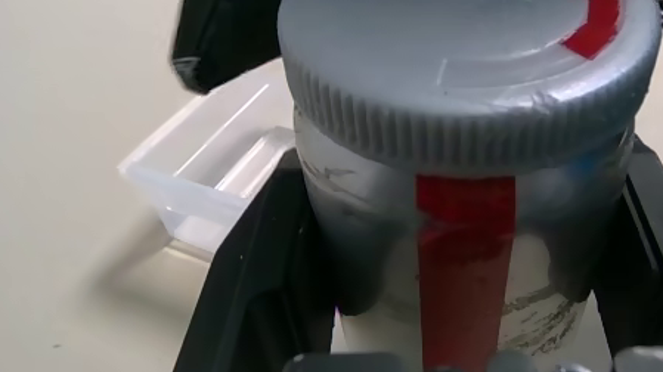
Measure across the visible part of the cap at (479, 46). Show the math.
Actual size ≈ 4.9 cm
Opposite edges: (282, 54), (659, 40)
Size in pixels = √((659 − 282)² + (54 − 40)²) = 377 px
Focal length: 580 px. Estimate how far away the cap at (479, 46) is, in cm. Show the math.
Depth = focal length × actual size ÷ size in pixels = 580 × 4.9 ÷ 377 = 7.5 cm
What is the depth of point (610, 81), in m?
0.07
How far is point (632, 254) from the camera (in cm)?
8.9
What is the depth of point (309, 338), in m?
0.09
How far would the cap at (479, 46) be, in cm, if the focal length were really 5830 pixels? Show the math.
Depth = focal length × actual size ÷ size in pixels = 5830 × 4.9 ÷ 377 = 75.8 cm
